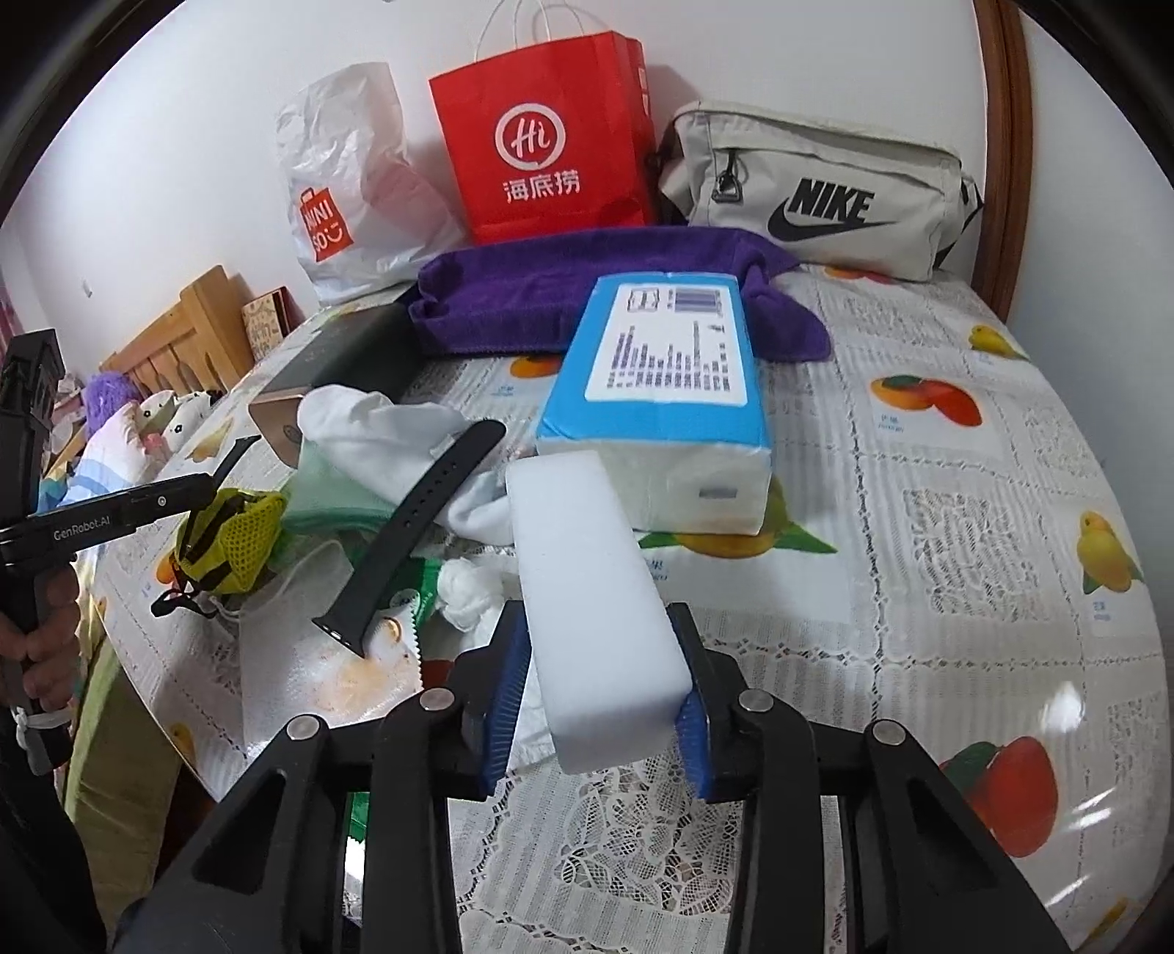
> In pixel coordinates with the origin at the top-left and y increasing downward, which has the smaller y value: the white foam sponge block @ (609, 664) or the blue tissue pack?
the blue tissue pack
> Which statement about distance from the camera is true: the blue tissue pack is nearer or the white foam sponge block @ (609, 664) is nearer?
the white foam sponge block is nearer
